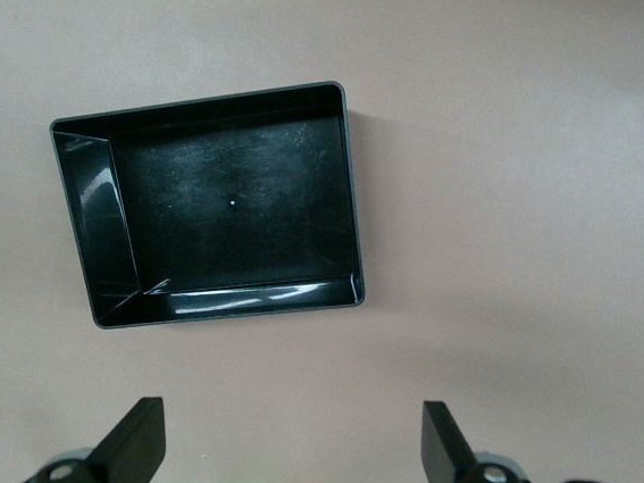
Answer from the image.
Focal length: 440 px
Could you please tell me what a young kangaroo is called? A young kangaroo is called a joey.
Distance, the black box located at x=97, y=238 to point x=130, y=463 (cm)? 48.4 cm
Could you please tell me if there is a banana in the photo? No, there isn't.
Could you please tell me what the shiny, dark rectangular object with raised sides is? It is an empty black tray or shallow box that looks like plastic.
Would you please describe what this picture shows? The picture shows an empty black rectangular tray on a plain pale surface, with two dark gripper fingers at the bottom edge.
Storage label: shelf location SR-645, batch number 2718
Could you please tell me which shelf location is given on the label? The shelf location is SR-645.
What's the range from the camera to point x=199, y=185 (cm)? 58.2 cm
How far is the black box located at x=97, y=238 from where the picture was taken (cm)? 54.7 cm
